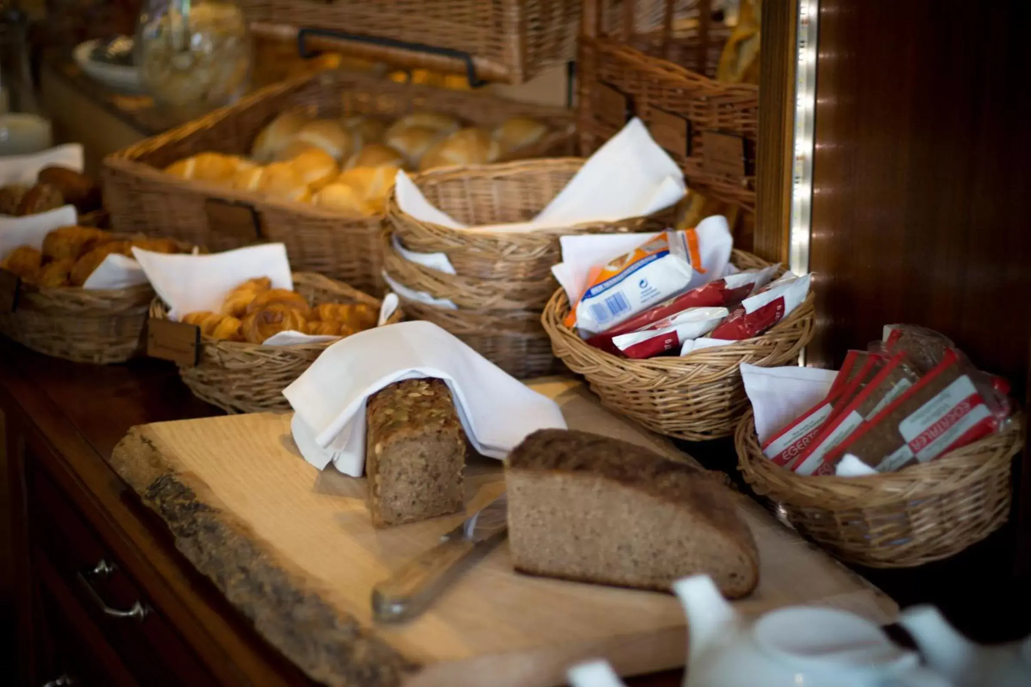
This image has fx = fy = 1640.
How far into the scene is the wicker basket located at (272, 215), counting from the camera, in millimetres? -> About 1514 millimetres
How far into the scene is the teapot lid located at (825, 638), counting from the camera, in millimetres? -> About 876 millimetres
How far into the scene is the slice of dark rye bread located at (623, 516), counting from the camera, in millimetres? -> About 1002 millimetres
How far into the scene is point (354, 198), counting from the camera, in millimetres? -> About 1536 millimetres
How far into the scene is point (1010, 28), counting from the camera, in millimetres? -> About 1024 millimetres
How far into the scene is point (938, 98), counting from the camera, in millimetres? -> About 1078 millimetres
